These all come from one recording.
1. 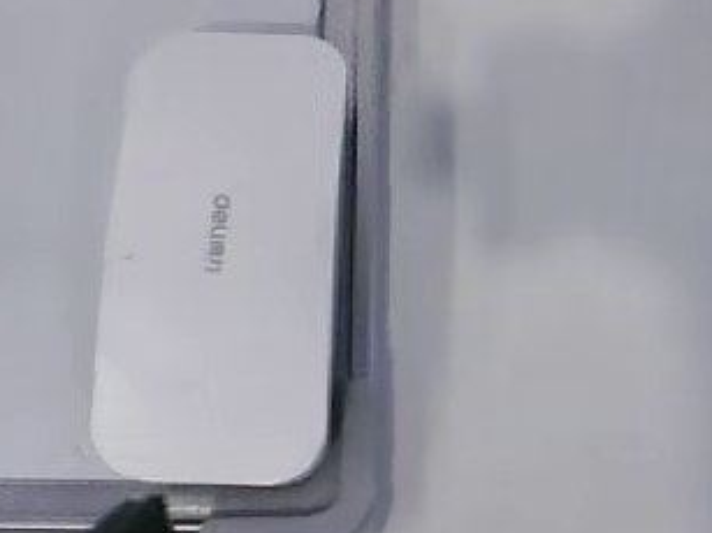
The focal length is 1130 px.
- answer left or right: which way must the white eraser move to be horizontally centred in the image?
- Right
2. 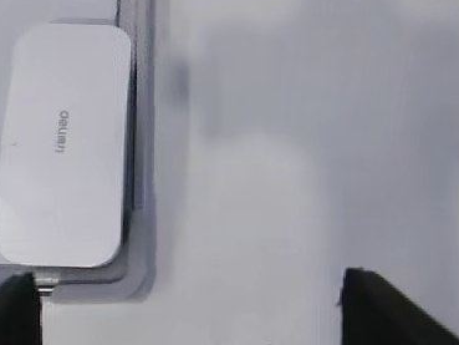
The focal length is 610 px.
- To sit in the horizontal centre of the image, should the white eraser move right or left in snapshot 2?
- Right
